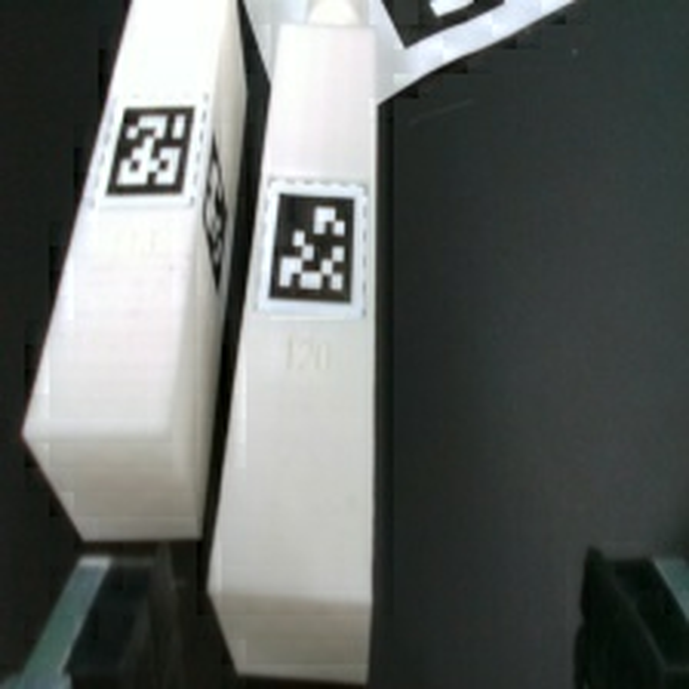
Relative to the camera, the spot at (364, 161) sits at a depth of 13cm.
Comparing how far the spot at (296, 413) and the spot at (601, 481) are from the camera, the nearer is the spot at (296, 413).
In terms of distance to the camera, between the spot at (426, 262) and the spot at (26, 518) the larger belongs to the spot at (426, 262).
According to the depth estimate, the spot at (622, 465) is 13cm from the camera.
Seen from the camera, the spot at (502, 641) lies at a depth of 12cm.
